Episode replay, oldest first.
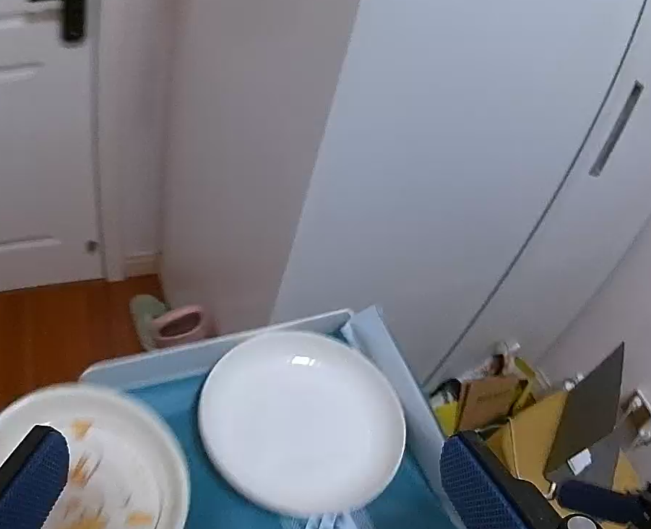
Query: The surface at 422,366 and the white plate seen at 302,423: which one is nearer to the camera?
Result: That's the white plate seen at 302,423.
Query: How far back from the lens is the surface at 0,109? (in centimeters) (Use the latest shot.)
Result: The depth is 89.5 cm.
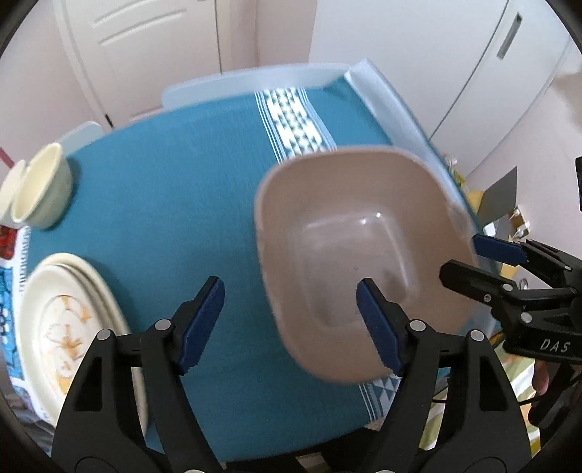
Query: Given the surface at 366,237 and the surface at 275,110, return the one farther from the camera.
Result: The surface at 275,110 is further.
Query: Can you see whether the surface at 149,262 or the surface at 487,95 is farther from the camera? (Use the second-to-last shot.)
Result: My answer is the surface at 149,262.
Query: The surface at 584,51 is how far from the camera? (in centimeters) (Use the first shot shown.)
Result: 42.6 cm.
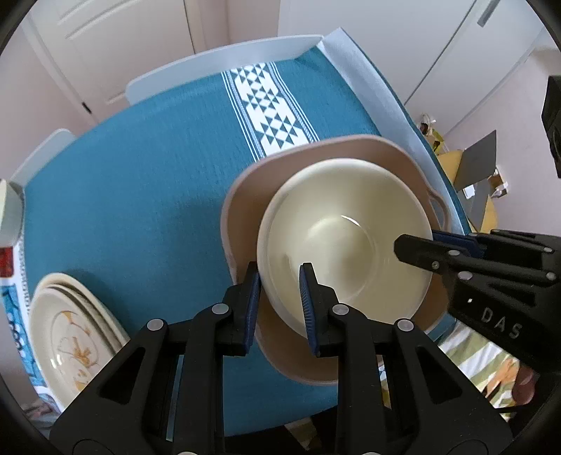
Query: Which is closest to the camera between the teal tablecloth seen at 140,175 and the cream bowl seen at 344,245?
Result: The cream bowl is closer.
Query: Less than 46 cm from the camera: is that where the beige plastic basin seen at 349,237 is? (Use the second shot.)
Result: yes
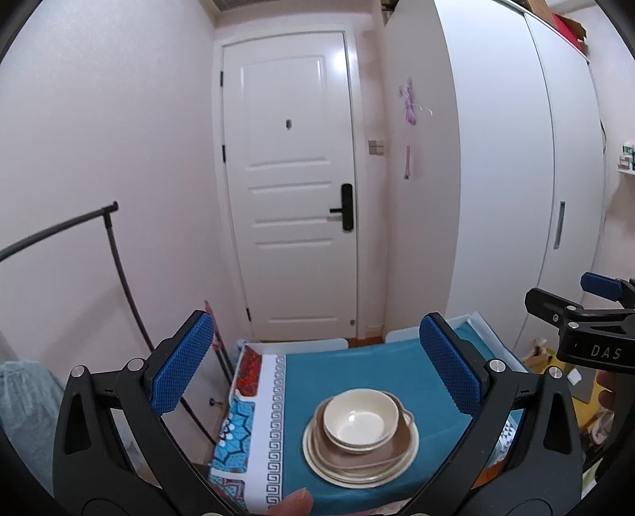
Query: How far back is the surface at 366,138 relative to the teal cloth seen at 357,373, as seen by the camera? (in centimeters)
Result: Close to 79.0 cm.
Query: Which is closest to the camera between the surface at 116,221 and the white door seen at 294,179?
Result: The surface at 116,221 is closer to the camera.
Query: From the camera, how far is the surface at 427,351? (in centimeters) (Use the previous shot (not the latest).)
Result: About 5.0 cm from the camera.
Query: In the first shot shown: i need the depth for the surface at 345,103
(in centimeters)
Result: That's 40.5 cm.
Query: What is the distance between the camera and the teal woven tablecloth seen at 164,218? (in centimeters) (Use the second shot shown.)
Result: About 19.8 cm from the camera.
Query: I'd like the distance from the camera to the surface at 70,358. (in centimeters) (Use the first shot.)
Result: The depth is 114.3 cm.
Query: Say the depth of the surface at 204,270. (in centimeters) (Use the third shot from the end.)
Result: I'd say 18.5 cm.
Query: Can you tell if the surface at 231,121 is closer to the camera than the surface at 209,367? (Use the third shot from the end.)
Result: no
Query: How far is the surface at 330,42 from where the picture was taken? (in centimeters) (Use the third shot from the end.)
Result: Approximately 28.5 cm.
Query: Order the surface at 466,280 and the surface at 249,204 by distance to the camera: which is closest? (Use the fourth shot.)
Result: The surface at 466,280 is closer.
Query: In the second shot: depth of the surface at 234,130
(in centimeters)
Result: It's about 24.6 cm away.
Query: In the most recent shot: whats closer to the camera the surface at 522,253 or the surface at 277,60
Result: The surface at 522,253 is nearer.
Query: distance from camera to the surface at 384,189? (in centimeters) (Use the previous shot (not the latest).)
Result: I'd say 13.4 cm.
